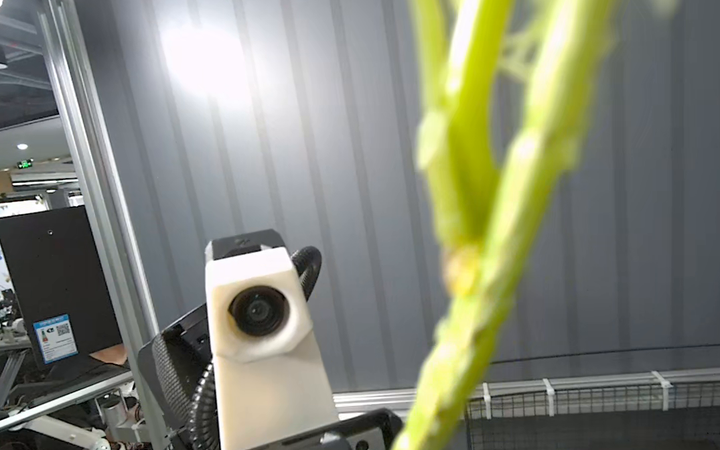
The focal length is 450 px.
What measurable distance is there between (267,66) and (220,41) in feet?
0.204

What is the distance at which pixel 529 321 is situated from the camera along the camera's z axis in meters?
0.530

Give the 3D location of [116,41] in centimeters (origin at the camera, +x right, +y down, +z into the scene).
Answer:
(-29.4, -20.4, 58.7)

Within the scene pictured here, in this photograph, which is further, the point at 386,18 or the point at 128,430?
the point at 128,430

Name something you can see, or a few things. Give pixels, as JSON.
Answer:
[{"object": "stem", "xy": [448, 363]}]

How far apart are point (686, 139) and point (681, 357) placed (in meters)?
0.228

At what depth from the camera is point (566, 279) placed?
0.516 m

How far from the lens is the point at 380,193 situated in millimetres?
544

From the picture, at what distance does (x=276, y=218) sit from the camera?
0.575 meters

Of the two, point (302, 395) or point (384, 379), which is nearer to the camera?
point (302, 395)

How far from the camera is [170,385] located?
24.4 centimetres

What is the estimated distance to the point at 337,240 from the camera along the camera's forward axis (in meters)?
0.563

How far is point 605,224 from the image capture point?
1.645 feet

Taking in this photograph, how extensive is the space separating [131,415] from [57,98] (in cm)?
52.1

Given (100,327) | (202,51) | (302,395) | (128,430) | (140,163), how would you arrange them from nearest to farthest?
(302,395), (202,51), (140,163), (100,327), (128,430)

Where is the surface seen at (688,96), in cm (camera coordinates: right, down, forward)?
(33.7, -12.0, 47.1)

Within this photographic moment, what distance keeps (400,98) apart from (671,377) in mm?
428

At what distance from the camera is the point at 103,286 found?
28.33 inches
